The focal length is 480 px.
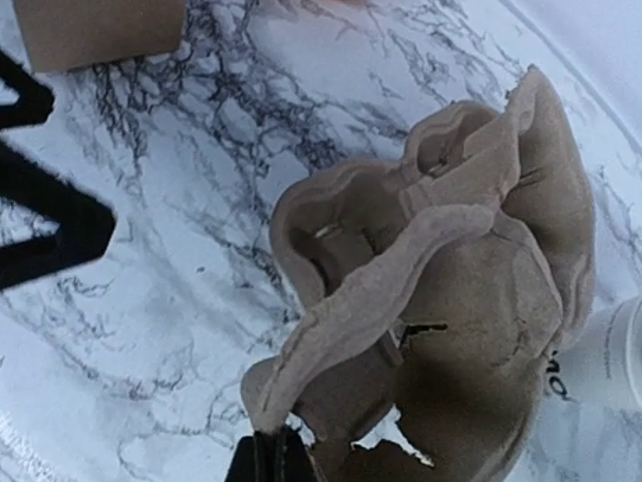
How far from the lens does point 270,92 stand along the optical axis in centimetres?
36.0

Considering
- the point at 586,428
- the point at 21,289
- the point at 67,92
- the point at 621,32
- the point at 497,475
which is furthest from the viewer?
the point at 621,32

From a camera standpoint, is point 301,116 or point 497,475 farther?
point 301,116

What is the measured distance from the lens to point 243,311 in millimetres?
312

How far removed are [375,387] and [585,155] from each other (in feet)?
1.275

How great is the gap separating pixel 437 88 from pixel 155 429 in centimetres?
35.1

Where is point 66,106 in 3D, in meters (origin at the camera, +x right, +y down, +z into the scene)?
(-0.190, -0.100, 0.315)

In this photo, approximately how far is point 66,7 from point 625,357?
0.422 meters

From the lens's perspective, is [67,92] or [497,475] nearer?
[497,475]

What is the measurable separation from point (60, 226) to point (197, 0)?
33.5 centimetres

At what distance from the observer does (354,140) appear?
0.367 m

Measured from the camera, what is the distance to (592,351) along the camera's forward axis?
29.2 centimetres

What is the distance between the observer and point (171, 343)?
29.5cm

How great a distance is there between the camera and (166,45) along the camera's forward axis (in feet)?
1.107

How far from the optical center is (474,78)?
41.9 centimetres

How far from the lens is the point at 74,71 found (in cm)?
32.4

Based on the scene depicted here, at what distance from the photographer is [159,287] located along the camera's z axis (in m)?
0.302

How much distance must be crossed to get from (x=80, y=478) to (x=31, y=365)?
81 mm

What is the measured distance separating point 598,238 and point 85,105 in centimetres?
46.1

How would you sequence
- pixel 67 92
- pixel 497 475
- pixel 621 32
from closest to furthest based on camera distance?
pixel 497 475 < pixel 67 92 < pixel 621 32

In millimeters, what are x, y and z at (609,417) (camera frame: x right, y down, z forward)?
(265, 161, 367)

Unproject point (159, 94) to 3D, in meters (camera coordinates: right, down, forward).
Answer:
(-0.121, -0.111, 0.336)

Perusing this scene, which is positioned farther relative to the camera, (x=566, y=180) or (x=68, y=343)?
(x=68, y=343)
